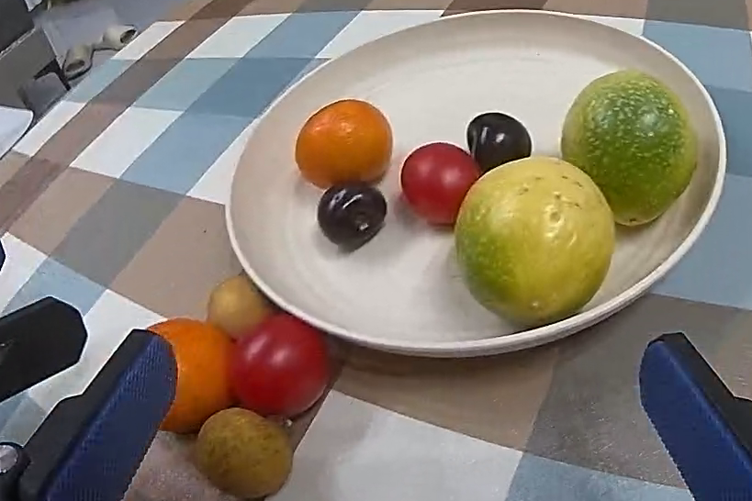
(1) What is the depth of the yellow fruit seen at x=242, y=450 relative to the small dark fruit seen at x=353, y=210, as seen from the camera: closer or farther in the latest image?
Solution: closer
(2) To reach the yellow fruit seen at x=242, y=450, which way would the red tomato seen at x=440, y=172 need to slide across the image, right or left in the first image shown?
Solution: left
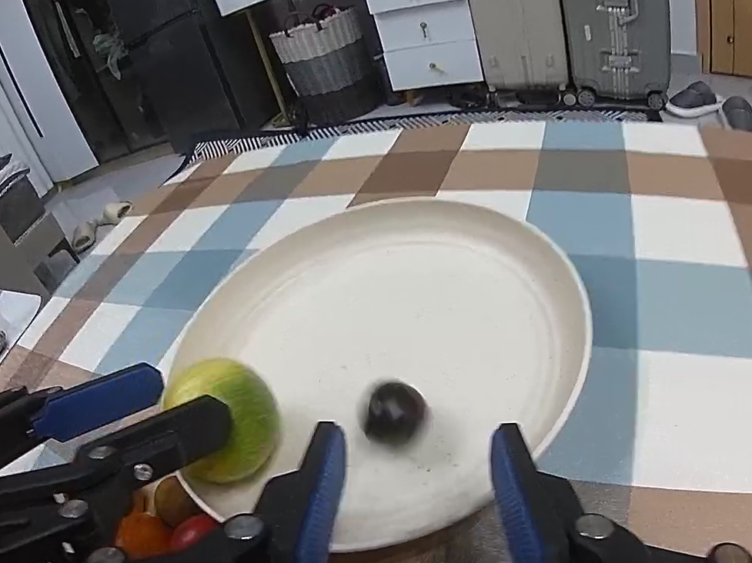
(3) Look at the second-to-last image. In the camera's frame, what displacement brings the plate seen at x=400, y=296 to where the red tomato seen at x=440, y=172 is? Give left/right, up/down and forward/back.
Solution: 0.6 in to the right, 1.9 in up and 0.2 in forward
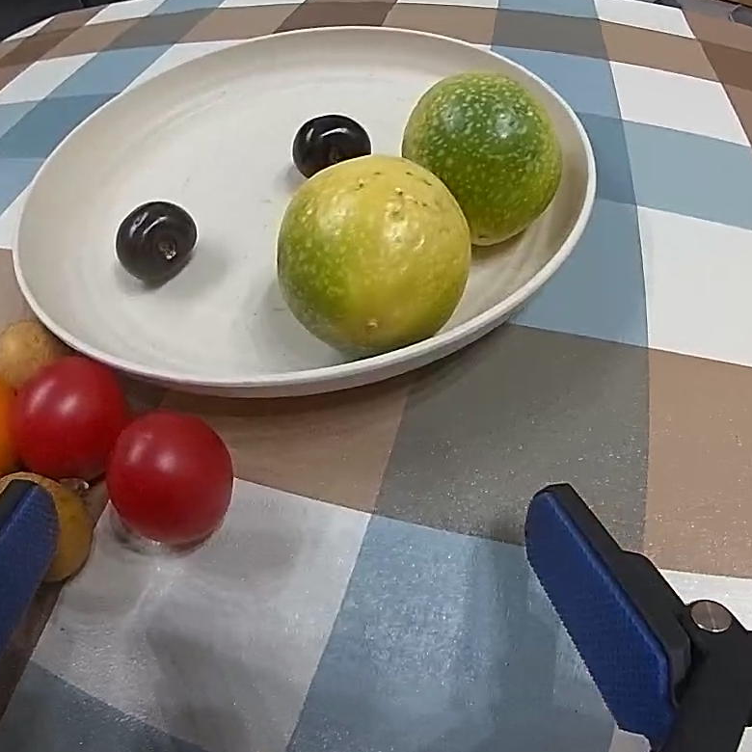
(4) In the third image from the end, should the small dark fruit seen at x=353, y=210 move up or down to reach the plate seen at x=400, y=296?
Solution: down
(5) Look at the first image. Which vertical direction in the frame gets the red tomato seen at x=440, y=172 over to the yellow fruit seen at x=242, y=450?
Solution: down
